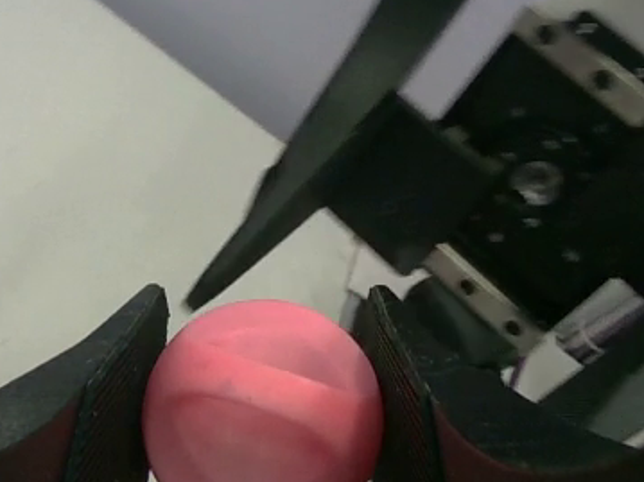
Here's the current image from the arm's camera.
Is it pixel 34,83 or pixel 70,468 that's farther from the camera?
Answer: Pixel 34,83
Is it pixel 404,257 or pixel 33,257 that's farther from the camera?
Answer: Pixel 33,257
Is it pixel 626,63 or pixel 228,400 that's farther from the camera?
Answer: Pixel 626,63
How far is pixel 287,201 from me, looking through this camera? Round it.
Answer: 18cm
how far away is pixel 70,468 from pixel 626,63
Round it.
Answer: 18cm
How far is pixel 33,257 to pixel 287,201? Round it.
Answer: 34cm
